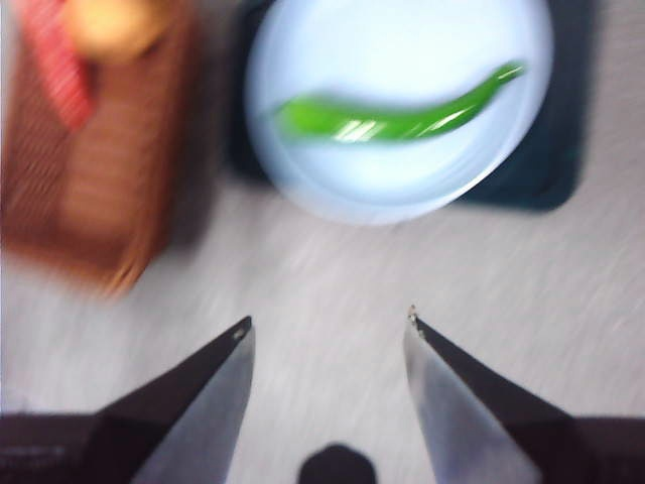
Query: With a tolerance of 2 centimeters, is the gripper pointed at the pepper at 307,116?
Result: No
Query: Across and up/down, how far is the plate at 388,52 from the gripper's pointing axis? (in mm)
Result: Right: 42 millimeters; up: 80 millimeters
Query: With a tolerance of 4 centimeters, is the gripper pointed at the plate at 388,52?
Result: No
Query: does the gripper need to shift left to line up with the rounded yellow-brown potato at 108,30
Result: Yes
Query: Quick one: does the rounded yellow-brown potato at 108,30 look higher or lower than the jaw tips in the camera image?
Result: Higher
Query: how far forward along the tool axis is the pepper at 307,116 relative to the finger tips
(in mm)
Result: 209 millimeters
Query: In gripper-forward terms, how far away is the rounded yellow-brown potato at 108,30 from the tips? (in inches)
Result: 11.2 inches
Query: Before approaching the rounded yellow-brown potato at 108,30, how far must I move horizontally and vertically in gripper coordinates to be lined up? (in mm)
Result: Left: 176 millimeters; up: 97 millimeters
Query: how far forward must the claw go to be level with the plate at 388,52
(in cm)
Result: 23.7 centimeters
